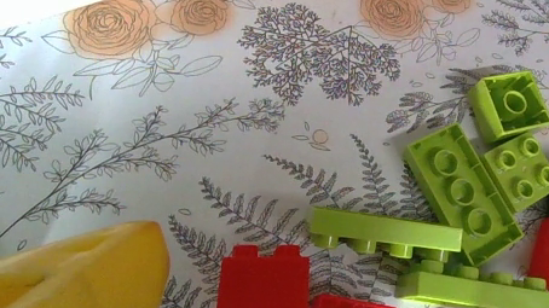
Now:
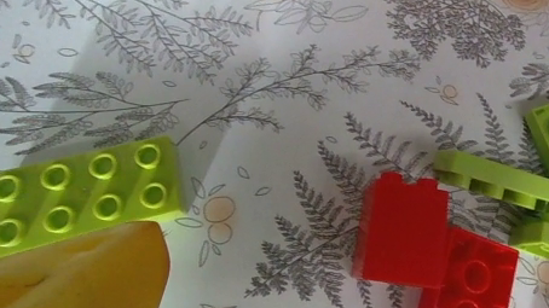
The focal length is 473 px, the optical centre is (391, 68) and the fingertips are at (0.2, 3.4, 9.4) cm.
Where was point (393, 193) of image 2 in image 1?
[245, 270]
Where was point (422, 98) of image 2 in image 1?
[289, 148]
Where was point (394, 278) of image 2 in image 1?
out of view
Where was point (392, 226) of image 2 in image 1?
out of view
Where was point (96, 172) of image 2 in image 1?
out of view
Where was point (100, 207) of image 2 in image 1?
out of view
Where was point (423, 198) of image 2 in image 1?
[281, 270]
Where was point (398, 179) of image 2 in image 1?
[252, 252]
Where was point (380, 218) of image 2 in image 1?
[229, 302]
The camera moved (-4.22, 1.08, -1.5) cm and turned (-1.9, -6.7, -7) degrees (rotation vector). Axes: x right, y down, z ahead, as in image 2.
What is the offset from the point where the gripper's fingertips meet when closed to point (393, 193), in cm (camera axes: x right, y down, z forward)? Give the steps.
Same point in image 1: (245, 270)
Lens distortion: small
With the camera's turn undone = (245, 270) rotated by (1.9, 6.7, 7) degrees = (284, 231)
Shift in x = 284 - 393 = -109 px
Pixels from centre = 284 - 391 = -107 px
Depth = (focal length * move right - pixels from centre * move ahead) / shift = (473 * (-4.22) - (-107) * (-1.5)) / (-109) = (-1996.06 - 160.5) / (-109) = -2156.56 / (-109) = 19.8 cm
Right of the camera = (x - centre x) * depth / focal length = (393 - 391) * 19.8 / 473 = 0.1 cm
Down from the camera = (y - centre y) * depth / focal length = (193 - 68) * 19.8 / 473 = 5.2 cm
From the fingertips = (right, down, depth) - fingertips = (0.1, 5.2, 19.8) - (0.2, 3.4, 9.4) = (-0.1, 1.8, 10.4) cm
Between the fingers? no
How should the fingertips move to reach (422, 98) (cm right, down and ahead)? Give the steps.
Same point in image 1: (289, 148)
Lens distortion: small
With the camera's turn undone = (289, 148) rotated by (1.9, 6.7, 7) degrees = (338, 121)
Shift in x = 338 - 422 = -84 px
Pixels from centre = 338 - 391 = -53 px
Depth = (focal length * move right - pixels from centre * move ahead) / shift = (473 * (-4.22) - (-53) * (-1.5)) / (-84) = (-1996.06 - 79.5) / (-84) = -2075.56 / (-84) = 24.7 cm
Right of the camera = (x - centre x) * depth / focal length = (422 - 391) * 24.7 / 473 = 1.6 cm
Down from the camera = (y - centre y) * depth / focal length = (98 - 68) * 24.7 / 473 = 1.6 cm
From the fingertips = (right, down, depth) - fingertips = (1.6, 1.6, 24.7) - (0.2, 3.4, 9.4) = (1.4, -1.8, 15.3) cm
Between the fingers? no
